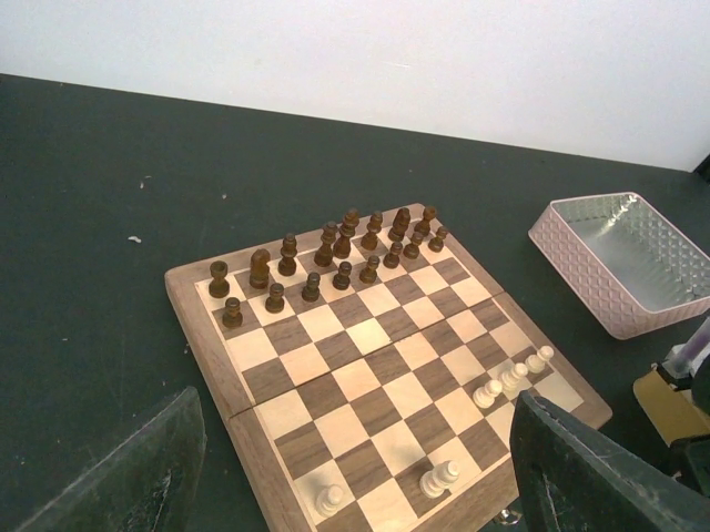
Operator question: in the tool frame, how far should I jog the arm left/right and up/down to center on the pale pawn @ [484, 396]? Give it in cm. right 9.7, then down 16.7
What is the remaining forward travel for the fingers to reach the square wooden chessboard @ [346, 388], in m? 0.188
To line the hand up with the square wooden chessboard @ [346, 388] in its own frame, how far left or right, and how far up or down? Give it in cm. left 1.1, then down 15.4
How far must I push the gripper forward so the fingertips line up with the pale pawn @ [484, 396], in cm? 19.5
